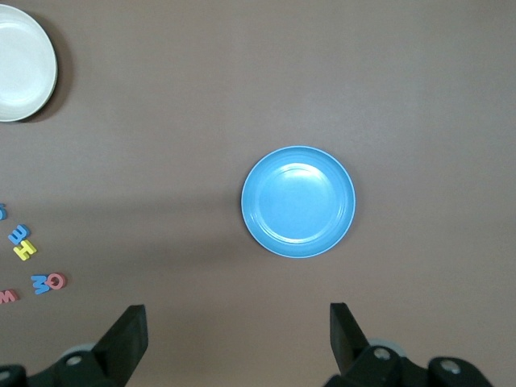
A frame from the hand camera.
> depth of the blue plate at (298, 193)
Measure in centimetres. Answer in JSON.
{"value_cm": 55.8}
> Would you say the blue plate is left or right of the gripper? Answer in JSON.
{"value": "right"}
